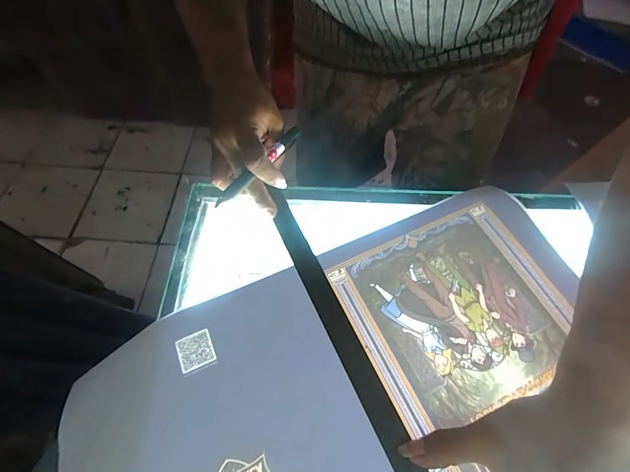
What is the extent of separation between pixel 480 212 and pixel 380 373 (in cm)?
19.8

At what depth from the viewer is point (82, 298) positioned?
942 millimetres

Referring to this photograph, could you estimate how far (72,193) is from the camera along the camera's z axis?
3.992ft

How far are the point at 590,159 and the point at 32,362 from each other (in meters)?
1.42

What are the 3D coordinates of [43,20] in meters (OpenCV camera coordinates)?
(-0.811, -0.645, 1.003)

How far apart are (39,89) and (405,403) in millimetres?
1536

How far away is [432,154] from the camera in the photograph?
1.601ft

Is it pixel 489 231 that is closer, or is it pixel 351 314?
pixel 351 314

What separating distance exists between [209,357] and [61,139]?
1.40 m

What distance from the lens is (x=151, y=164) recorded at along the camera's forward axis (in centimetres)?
129.0

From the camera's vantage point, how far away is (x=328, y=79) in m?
0.53

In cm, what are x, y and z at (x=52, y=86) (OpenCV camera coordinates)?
(-89.9, -51.3, 114.9)

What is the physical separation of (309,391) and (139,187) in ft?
3.87

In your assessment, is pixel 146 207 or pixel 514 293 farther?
pixel 146 207

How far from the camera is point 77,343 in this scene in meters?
0.91

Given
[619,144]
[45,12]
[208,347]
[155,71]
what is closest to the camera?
[208,347]

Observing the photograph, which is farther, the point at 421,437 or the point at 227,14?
the point at 227,14

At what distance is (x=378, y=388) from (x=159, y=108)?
1.37 m

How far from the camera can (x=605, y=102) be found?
173.7cm

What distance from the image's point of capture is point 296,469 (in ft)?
0.81

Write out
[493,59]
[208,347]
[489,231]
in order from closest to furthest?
[208,347], [489,231], [493,59]

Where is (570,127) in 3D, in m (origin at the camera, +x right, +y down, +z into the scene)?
(1.402, -0.593, 1.841)

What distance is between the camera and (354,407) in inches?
10.55
